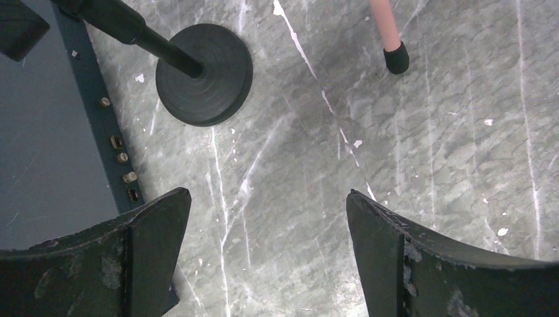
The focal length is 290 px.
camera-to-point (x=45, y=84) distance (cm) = 31.1
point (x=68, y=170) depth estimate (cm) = 30.0
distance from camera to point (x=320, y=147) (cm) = 28.0
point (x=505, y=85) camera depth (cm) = 24.4
